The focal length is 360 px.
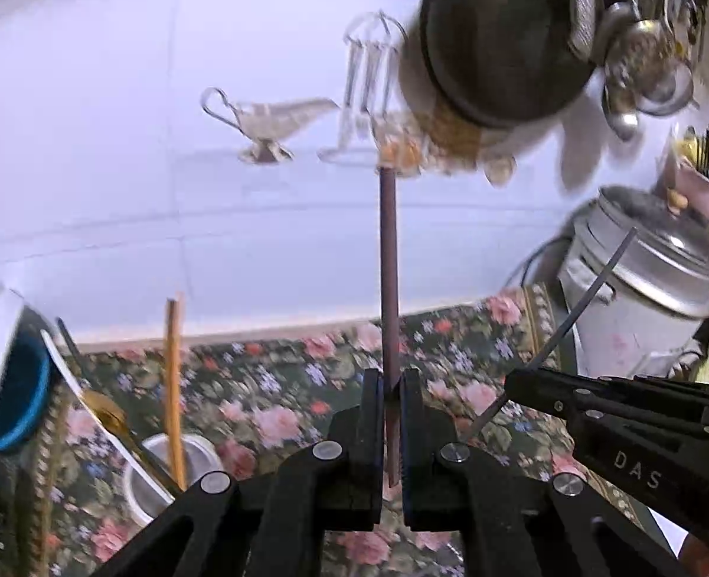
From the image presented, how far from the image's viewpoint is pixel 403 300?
1.663 ft

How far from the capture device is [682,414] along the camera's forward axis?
4.31 inches

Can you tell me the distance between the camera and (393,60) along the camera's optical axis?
0.305 meters

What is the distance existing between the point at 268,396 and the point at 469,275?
1.065 feet

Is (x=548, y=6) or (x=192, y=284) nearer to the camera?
(x=548, y=6)

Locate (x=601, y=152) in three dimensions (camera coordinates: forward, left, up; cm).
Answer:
(42.9, -37.0, 21.0)

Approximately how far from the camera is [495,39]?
242 millimetres

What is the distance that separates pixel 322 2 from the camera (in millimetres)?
255

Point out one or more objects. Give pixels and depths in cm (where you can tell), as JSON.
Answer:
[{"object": "floral cloth", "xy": [287, 381], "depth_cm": 43.7}, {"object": "blue-rimmed container", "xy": [21, 375]}, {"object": "orange chopstick", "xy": [175, 375], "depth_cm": 25.9}, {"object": "white cup", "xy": [200, 460], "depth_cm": 26.1}, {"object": "rice cooker", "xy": [647, 287], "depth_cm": 32.2}, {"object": "brown chopstick", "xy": [390, 275], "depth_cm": 13.4}]

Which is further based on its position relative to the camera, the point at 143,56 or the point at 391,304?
the point at 143,56

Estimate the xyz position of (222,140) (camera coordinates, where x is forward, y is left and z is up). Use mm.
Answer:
(317, 132, 142)

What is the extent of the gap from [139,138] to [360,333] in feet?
1.195

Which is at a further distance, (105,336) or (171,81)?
(105,336)

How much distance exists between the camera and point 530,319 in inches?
17.47

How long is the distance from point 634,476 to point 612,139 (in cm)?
54.2

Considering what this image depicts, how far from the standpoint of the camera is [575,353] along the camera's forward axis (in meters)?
0.418

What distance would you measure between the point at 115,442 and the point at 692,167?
2.738 ft

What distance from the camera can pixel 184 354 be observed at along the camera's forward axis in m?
0.435
